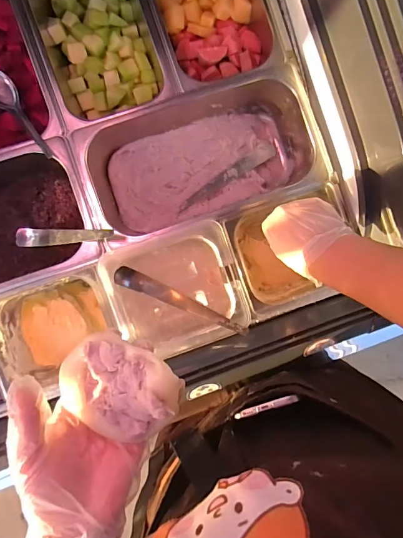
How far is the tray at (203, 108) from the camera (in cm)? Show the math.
Opposite edges: (83, 179), (313, 114)
Actual span ≈ 35.5 cm
Span in pixels = sqrt((313 - 83)^2 + (179 - 114)^2) = 239 px
Focal length ≈ 370 px
Distance = focal length * actual span / span in pixels = 370 * 35.5 / 239 = 55.0 cm
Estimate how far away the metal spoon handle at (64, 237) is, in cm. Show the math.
Opposite edges: (15, 237), (113, 237)
Actual span ≈ 14.0 cm
Span in pixels = 113 - 15 = 98 px
Distance = focal length * actual span / span in pixels = 370 * 14.0 / 98 = 52.9 cm
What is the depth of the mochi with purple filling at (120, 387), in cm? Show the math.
Opposite edges: (63, 361), (173, 416)
Actual span ≈ 10.8 cm
Span in pixels = sqrt((173 - 63)^2 + (416 - 361)^2) = 123 px
Distance = focal length * actual span / span in pixels = 370 * 10.8 / 123 = 32.5 cm
